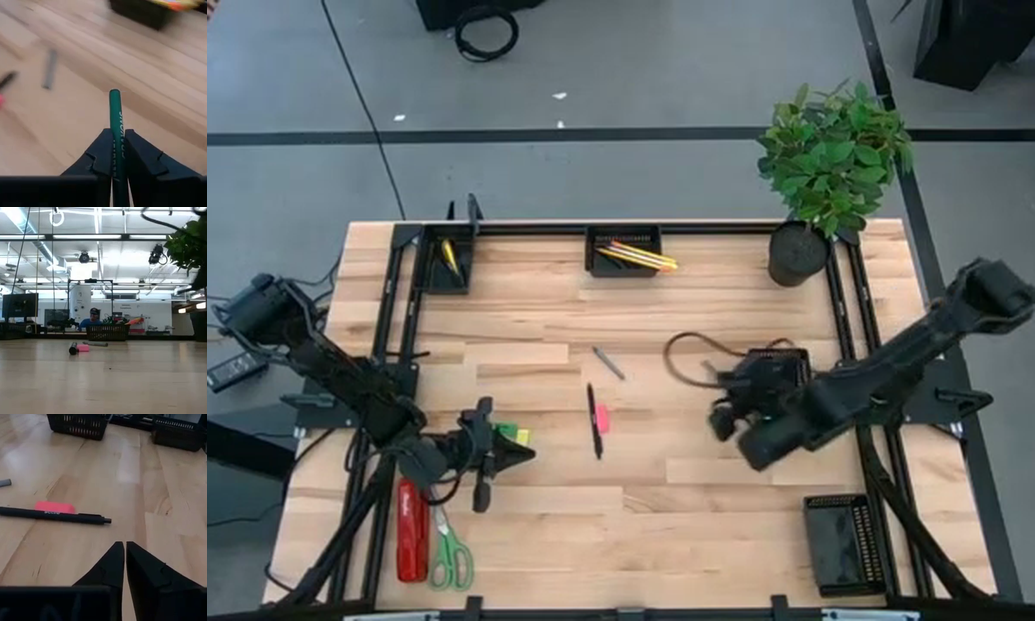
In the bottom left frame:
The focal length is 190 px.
Operator: Are the gripper fingertips closer than 200 millimeters to the black pen at (50, 514)?
Robot: Yep.
